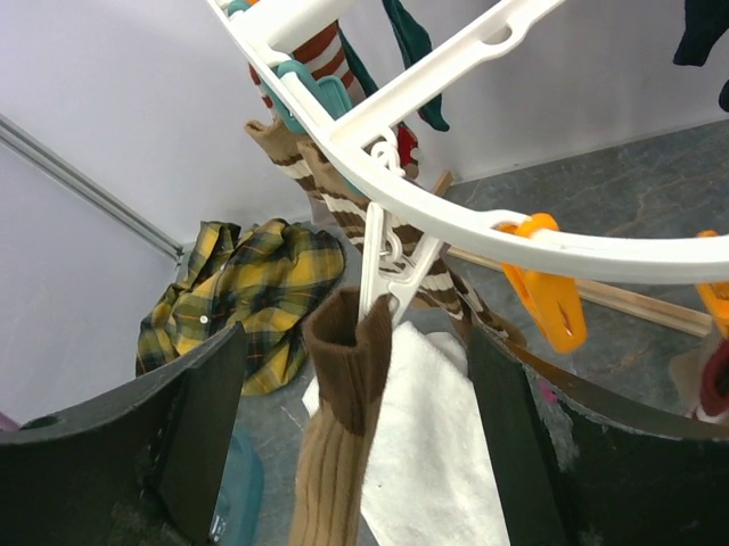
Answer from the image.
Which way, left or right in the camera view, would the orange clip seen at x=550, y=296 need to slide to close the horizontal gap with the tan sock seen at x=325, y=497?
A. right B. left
B
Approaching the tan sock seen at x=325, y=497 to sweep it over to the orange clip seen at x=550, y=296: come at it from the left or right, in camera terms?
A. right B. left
B
